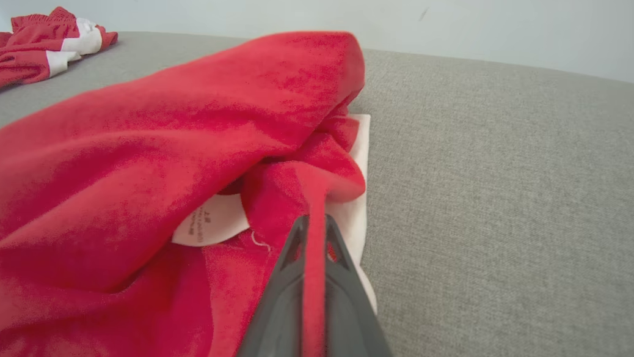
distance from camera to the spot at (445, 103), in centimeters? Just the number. 23.1
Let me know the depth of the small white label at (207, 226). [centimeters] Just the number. 13.9
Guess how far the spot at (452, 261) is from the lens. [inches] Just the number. 5.2
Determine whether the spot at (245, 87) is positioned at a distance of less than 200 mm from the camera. Yes
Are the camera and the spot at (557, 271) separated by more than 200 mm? No
